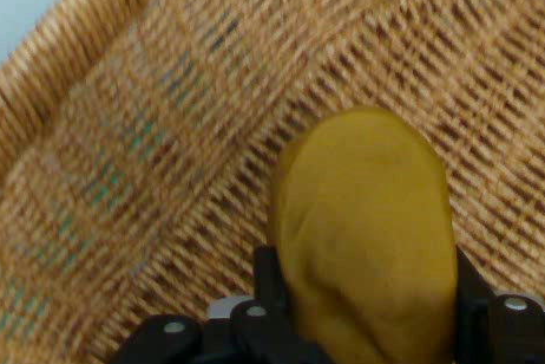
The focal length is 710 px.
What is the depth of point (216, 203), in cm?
23.7
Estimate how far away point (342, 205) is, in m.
0.171
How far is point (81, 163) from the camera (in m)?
0.218
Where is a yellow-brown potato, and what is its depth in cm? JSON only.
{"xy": [366, 244], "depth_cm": 16.7}
